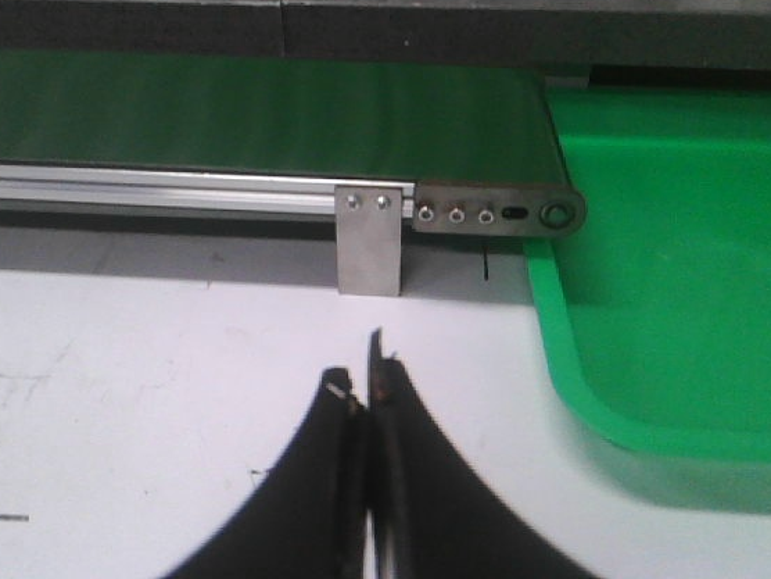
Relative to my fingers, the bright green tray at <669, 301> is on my right.
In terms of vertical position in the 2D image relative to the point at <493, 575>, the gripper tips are further up.
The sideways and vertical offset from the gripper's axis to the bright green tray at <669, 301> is 0.161 m to the right and 0.090 m down.
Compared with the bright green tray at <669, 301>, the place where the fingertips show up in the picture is lower.
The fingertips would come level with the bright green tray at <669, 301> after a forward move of 0.226 m.
